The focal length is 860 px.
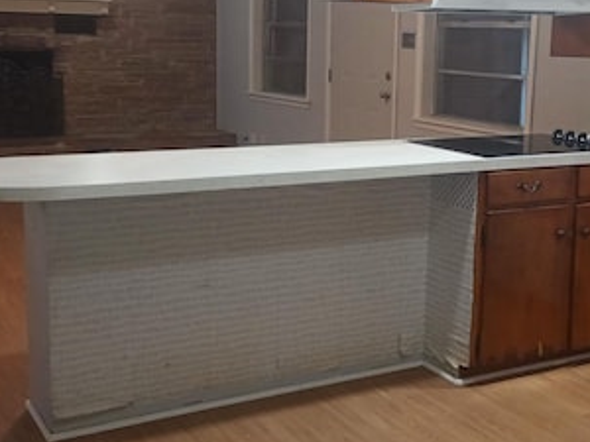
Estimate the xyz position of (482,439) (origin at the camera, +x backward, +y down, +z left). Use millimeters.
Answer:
(-2885, 725, -627)

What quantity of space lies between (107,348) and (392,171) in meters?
1.12

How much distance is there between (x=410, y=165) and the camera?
299 centimetres

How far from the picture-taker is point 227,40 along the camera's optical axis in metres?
8.33

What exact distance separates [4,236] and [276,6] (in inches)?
136

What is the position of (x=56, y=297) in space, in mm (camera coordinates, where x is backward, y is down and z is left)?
(-2796, 240, 753)

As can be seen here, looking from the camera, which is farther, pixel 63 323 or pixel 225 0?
pixel 225 0

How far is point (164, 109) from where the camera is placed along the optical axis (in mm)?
8369

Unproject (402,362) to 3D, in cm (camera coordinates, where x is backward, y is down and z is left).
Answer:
(-349, 57, -43)

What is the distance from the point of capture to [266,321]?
3.18 metres

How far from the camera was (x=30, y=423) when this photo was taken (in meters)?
3.01

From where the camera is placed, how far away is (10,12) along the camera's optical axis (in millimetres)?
7495

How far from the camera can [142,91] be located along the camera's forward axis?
27.0ft

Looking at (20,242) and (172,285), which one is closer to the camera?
(172,285)

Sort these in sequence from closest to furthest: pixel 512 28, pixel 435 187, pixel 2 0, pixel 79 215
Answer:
pixel 79 215, pixel 435 187, pixel 512 28, pixel 2 0

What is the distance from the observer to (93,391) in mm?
2927

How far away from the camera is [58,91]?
312 inches

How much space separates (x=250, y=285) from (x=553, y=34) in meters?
1.86

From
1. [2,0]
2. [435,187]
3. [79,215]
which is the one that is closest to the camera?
[79,215]

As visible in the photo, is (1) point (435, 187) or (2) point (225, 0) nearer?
(1) point (435, 187)

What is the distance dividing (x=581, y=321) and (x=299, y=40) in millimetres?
4683

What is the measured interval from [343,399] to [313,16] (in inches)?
174

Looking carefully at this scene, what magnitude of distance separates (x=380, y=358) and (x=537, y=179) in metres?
0.94
